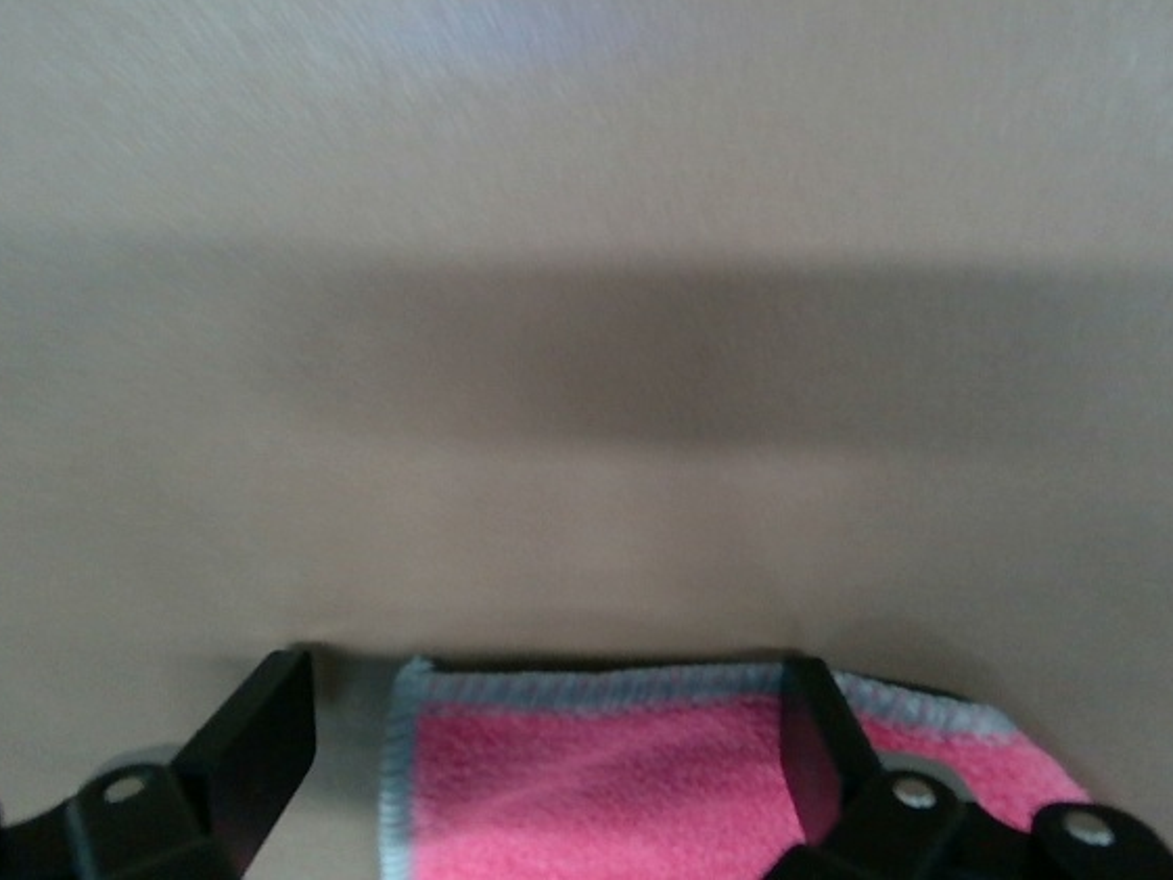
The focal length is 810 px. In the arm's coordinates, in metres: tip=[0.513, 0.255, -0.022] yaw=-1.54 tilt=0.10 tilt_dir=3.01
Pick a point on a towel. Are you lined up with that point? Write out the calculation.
Towel: at (626, 778)
Going straight down, the gripper lands at: (556, 676)
Offset right in the picture: about 0.014 m
Offset up in the picture: about -0.006 m
Picture right, in the arm's axes = (cos(yaw), sin(yaw)) = (cos(-1.54), sin(-1.54)) = (0.031, -1.000)
Picture up, in the arm's axes = (-sin(yaw), cos(yaw)) = (1.000, 0.031)
Move = offset right * picture right + offset up * picture up = 0.014 * (0.031, -1.000) + (-0.006) * (1.000, 0.031) = (-0.006, -0.014) m
Target = tip + move = (0.513, 0.255) + (-0.006, -0.014) = (0.507, 0.241) m
Length of the move = sqrt((-0.006)^2 + (-0.014)^2) = 0.015 m
Lined up (within 0.02 m)? 0.015 < 0.02, so yes
